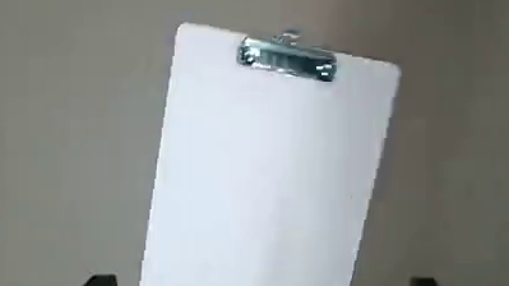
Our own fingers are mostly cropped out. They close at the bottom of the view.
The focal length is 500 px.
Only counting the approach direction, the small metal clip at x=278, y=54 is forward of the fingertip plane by 0.339m.
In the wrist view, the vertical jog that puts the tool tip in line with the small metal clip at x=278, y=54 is 0.077m up.
